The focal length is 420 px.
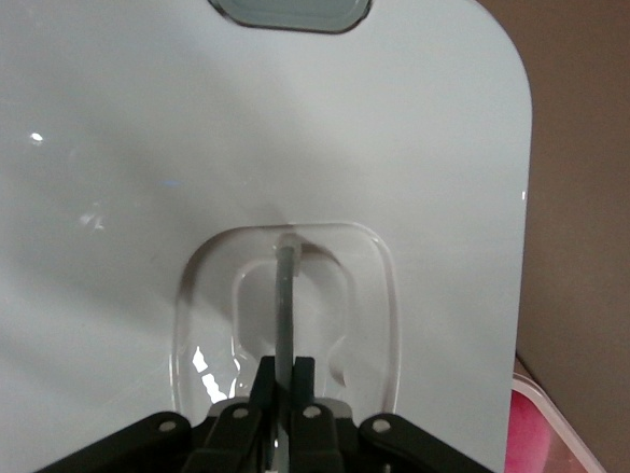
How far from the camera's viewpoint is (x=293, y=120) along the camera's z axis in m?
0.163

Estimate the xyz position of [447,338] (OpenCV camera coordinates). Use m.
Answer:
(0.058, 0.045, 0.183)

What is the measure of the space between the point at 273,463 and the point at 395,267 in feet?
0.291

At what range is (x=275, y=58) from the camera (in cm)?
15.7

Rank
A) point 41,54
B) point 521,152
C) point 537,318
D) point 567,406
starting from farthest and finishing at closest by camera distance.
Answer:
point 567,406, point 537,318, point 521,152, point 41,54

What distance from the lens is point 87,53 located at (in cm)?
14.6

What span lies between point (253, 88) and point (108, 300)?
9.9 cm

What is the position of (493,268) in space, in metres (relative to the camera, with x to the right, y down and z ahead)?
(0.078, 0.014, 0.181)

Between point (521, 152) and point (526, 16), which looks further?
point (526, 16)

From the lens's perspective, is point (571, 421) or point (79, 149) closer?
point (79, 149)

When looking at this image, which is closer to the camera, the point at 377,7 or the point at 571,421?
the point at 377,7

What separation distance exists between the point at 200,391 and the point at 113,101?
0.395 feet

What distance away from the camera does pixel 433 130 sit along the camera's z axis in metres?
0.174

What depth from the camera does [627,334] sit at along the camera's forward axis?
49.2 centimetres

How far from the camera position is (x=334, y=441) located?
0.102m

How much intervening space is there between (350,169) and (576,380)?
51.8 cm

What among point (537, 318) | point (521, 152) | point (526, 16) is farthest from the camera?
point (537, 318)

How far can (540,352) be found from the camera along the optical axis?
0.518 m

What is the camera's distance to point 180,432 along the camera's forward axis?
0.109 m

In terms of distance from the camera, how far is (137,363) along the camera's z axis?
16.7 cm

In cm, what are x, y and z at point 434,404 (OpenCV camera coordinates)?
(5.3, 7.5, 18.5)

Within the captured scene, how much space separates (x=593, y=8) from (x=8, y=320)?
0.504 meters

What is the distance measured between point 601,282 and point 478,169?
40.4 cm
